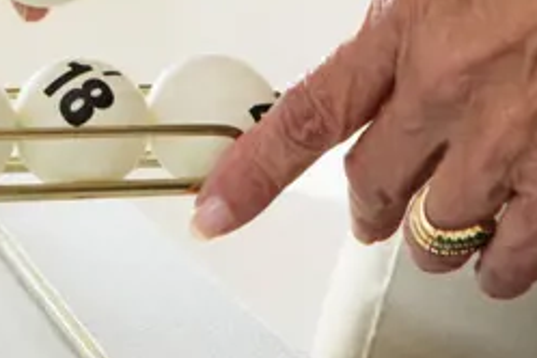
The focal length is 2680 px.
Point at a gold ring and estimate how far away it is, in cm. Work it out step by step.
Pixel: (445, 236)
Opposite edges: (410, 223), (486, 244)
Size in the image = √((486 - 410)² + (244 - 223)²) = 79 px
Actual size ≈ 2.2 cm
Depth = focal length × actual size / size in the image = 2680 × 2.2 / 79 = 74.6 cm
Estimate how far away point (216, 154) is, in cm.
73.7
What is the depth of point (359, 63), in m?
0.730
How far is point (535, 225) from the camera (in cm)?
72.5
